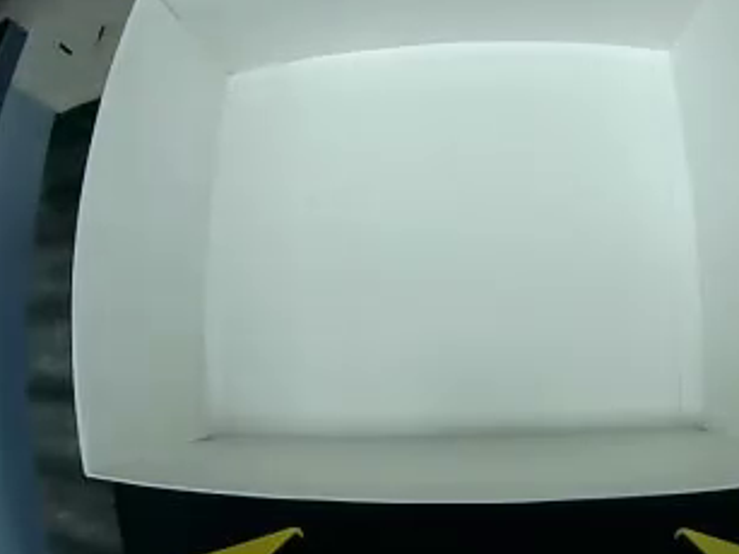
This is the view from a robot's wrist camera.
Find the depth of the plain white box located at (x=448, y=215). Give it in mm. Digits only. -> 351
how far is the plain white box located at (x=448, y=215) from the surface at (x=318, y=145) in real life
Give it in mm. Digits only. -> 115
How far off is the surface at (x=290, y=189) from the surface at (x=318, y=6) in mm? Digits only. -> 138
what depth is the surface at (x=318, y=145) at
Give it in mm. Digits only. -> 381
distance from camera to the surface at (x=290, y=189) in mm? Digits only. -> 381
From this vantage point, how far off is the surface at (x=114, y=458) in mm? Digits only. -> 257
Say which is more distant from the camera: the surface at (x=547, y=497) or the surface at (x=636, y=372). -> surface at (x=636, y=372)
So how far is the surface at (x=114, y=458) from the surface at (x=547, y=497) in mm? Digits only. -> 236
